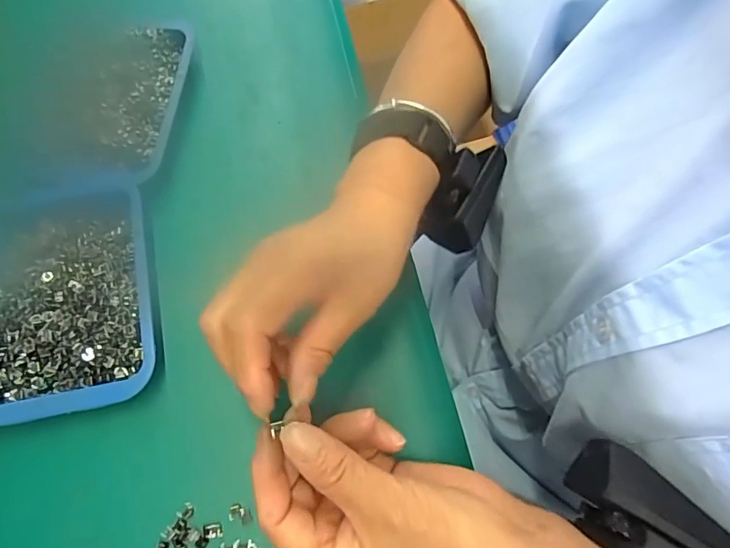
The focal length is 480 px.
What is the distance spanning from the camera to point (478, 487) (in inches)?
9.26

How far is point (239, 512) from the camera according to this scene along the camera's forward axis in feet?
0.897

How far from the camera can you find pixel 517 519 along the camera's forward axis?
23.0 cm

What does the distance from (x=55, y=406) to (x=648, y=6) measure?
0.358m

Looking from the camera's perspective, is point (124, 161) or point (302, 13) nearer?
point (124, 161)

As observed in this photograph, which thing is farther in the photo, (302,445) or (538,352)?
(538,352)

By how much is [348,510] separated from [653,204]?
188 mm

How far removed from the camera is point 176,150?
0.374 meters

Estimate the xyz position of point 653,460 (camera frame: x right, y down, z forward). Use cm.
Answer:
(13.4, 8.9, 24.9)

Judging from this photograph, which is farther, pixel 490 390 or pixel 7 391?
pixel 490 390

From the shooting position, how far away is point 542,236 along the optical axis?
289 millimetres

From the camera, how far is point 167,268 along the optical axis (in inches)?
15.73

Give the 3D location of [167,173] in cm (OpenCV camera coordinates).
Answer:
(-16.5, -8.3, 37.9)

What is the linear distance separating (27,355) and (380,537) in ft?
0.785

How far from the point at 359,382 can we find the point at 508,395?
13.3 centimetres

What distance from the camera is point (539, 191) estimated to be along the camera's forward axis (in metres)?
0.285

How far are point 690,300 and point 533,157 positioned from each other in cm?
11.4

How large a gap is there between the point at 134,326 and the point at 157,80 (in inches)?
7.46

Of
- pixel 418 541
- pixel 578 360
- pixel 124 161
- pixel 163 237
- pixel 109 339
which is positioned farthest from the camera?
pixel 163 237

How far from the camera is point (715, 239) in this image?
0.637 ft

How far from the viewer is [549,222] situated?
28.3cm

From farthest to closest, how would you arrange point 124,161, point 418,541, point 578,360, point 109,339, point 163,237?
point 163,237 > point 124,161 > point 109,339 > point 578,360 > point 418,541

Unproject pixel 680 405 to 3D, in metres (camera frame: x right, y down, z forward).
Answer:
(0.125, 0.053, 0.214)
